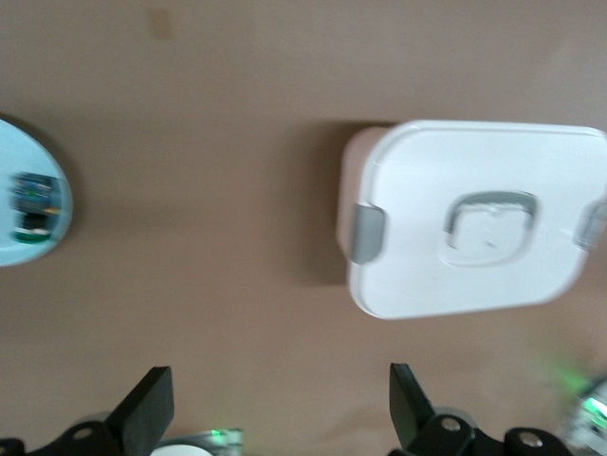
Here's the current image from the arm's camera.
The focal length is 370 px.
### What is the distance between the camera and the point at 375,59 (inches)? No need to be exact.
18 inches.

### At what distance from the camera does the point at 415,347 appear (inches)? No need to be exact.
27 inches.

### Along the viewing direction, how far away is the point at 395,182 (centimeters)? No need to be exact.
37 centimeters.

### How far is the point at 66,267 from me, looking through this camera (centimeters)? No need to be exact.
48 centimeters.

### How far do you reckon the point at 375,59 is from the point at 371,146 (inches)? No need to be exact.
7 inches.

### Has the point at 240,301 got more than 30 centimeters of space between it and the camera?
Yes.

